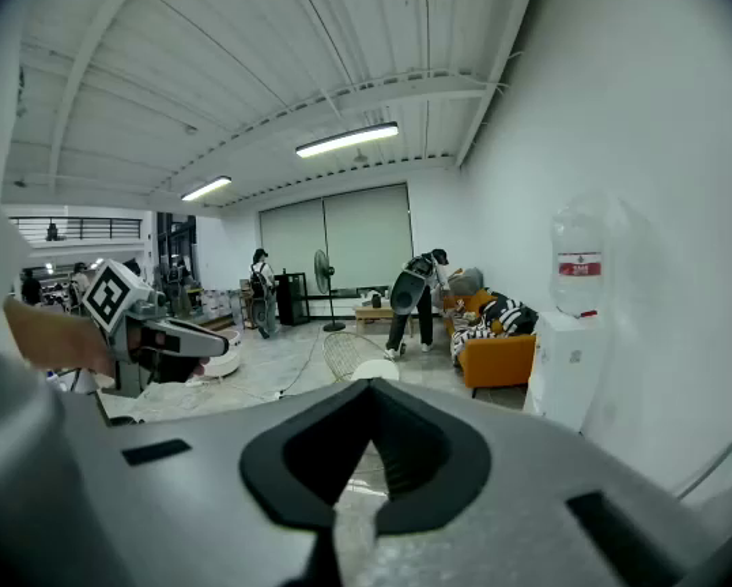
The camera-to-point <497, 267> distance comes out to 233 cm.
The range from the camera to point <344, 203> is 397 cm.
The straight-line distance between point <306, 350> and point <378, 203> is 296 cm.
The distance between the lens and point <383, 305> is 317 cm.
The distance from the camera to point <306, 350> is 291 cm.
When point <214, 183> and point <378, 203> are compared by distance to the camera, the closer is point <214, 183>.
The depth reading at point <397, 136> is 241 cm.
